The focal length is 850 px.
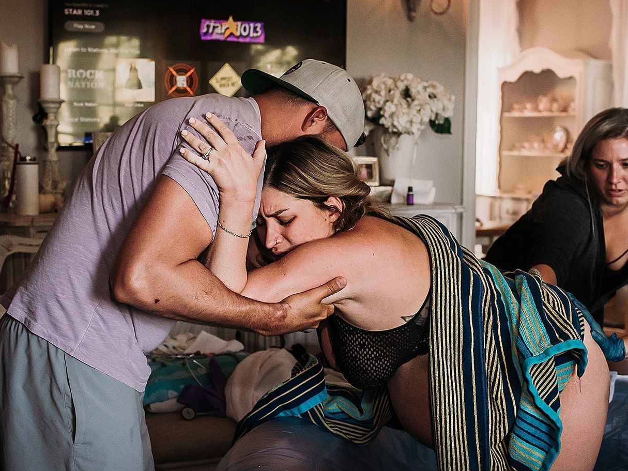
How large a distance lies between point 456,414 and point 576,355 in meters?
0.29

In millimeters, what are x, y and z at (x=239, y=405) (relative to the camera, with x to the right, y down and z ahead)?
(-238, 541, 2714)

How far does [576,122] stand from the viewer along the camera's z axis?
6242 millimetres

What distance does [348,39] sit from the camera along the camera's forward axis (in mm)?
3796

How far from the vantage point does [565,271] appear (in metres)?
2.48

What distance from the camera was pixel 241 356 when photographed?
9.98 ft

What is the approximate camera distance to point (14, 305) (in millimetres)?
1577

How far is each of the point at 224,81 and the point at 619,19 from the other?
3.73 meters

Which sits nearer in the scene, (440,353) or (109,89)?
(440,353)

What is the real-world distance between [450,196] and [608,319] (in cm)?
262

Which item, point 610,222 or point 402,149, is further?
point 402,149

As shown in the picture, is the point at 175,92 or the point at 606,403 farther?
the point at 175,92

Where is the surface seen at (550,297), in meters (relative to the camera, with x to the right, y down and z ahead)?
(0.49, 0.13, 1.77)

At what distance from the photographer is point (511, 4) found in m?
6.97

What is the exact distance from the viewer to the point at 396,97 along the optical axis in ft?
12.0

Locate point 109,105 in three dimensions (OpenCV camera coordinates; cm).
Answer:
(-81, -51, 339)

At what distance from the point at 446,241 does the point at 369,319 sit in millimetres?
223

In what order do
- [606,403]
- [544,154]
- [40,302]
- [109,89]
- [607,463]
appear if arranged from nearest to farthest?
[40,302]
[606,403]
[607,463]
[109,89]
[544,154]

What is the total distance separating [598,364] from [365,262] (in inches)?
24.1

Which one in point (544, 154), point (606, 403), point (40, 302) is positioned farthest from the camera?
point (544, 154)

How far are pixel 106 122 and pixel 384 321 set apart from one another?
204 centimetres

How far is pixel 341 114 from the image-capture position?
1.76 meters

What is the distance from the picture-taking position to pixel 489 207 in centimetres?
697
